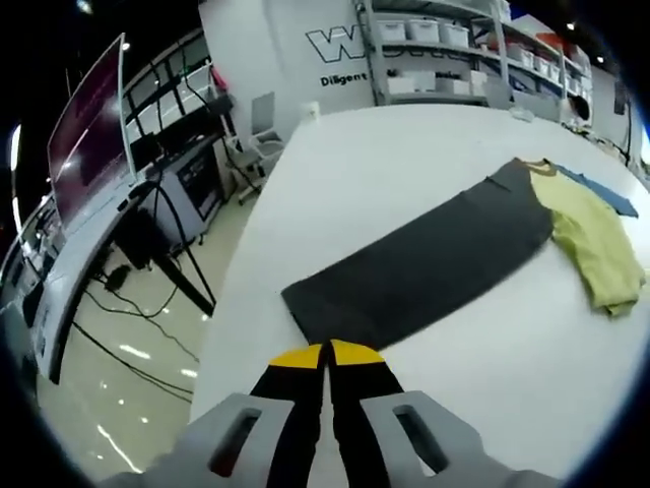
Of point (480,312) and point (283,69), which one is farther from the camera? Answer in a sentence.
Answer:
The farther one is point (283,69).
How far off is point (271,275) from whoever took this picture? Tell me briefly.
Answer:
Somewhere near 21.1 cm.
How far is the white table at pixel (406,153) away from point (283,69)? Tell me briefly.
Answer:
Roughly 231.4 cm in a straight line.
Please compare the white table at pixel (406,153) and point (303,320) and say which is nearer to the camera. Tell me briefly.
Answer:
Point (303,320).
point (188,262) further than 100 cm from cam
Answer:
Yes
